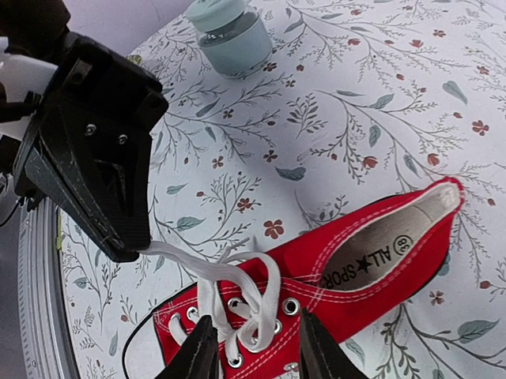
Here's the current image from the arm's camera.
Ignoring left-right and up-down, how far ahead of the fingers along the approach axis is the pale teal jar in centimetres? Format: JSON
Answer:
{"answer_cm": 23.6}
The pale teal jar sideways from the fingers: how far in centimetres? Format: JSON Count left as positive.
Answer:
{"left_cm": 2.3}
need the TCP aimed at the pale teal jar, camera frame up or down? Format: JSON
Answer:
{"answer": "up"}
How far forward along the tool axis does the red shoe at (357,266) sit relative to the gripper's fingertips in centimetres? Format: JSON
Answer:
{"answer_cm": 5.7}
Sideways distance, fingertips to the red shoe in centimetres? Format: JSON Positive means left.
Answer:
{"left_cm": -6.4}
